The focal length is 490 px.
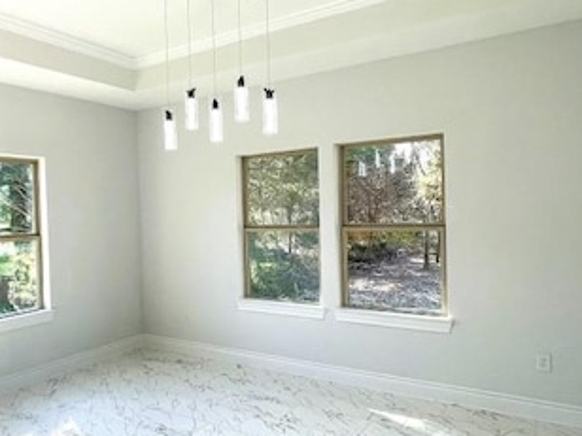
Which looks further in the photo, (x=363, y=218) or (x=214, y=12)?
(x=363, y=218)

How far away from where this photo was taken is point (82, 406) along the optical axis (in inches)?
136

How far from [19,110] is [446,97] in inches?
133

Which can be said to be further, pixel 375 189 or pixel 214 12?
pixel 375 189

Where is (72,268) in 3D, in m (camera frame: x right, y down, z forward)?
(-2.07, 0.48, 4.28)

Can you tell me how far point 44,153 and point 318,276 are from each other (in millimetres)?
2648

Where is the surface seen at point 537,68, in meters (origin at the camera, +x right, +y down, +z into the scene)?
(1.56, -0.97, 3.50)

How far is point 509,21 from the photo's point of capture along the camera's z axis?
334 centimetres

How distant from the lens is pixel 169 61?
13.3ft

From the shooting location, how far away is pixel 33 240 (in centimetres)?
401

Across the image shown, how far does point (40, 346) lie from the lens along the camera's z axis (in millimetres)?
3959

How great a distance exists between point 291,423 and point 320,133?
7.46 ft

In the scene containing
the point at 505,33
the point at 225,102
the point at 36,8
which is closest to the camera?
the point at 36,8

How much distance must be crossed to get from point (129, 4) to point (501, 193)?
2815 mm

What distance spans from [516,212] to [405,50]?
54.3 inches

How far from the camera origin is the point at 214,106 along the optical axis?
8.91ft

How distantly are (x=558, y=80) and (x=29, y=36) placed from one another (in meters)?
3.61

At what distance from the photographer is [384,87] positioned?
3.92 meters

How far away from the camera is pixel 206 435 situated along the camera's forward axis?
3112 mm

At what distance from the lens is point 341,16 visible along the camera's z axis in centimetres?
350

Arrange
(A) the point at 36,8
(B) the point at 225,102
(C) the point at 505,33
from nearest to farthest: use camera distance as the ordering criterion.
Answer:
(A) the point at 36,8 < (C) the point at 505,33 < (B) the point at 225,102

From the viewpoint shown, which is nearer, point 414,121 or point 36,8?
point 36,8

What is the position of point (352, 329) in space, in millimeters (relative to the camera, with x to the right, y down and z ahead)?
(456, 915, 4110)
